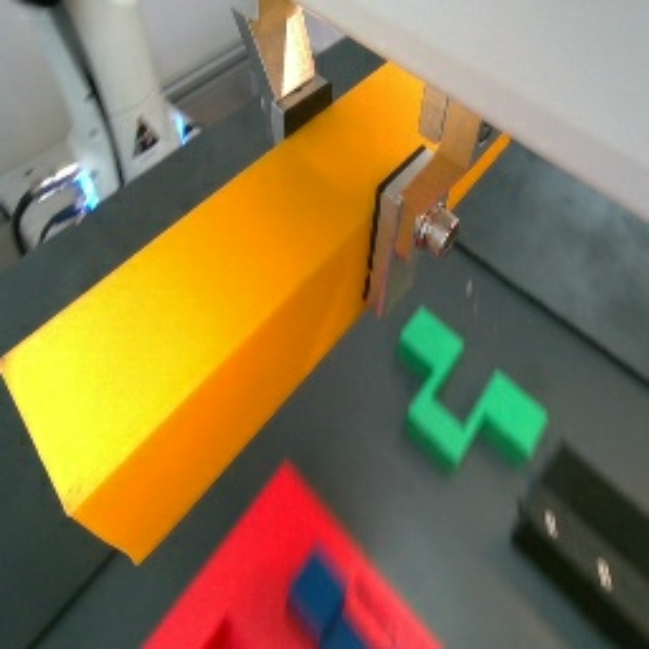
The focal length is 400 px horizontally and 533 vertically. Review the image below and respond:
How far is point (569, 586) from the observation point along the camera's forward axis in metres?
0.35

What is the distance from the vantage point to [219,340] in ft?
0.34

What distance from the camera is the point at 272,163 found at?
0.14m

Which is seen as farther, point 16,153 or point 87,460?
point 16,153

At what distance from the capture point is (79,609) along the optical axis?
0.36 meters

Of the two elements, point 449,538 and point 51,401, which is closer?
point 51,401

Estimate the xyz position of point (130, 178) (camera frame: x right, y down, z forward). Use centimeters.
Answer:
(-24.1, -14.4, 51.0)

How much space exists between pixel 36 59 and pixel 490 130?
2.884 feet

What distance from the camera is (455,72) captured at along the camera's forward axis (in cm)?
6.5

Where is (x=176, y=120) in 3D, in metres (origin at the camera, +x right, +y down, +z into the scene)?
(-0.205, -0.226, 0.575)

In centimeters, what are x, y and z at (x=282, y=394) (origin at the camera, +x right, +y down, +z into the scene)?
(-1.2, 1.7, 13.4)

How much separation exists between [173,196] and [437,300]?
33.6cm

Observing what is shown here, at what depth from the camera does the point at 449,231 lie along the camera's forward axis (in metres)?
0.12

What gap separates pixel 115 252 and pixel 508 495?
1.407 feet

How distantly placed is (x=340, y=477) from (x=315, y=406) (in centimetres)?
6.9

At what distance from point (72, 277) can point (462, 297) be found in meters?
0.45

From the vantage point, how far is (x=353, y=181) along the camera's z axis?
0.434 feet

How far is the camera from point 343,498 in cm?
40.3

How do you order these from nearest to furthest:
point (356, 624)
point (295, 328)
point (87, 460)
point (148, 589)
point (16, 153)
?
point (87, 460) < point (295, 328) < point (356, 624) < point (148, 589) < point (16, 153)

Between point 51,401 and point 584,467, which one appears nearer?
point 51,401

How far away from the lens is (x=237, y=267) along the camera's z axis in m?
0.11

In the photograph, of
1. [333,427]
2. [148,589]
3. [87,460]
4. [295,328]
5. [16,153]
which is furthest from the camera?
[16,153]

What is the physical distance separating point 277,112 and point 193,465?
0.306 feet
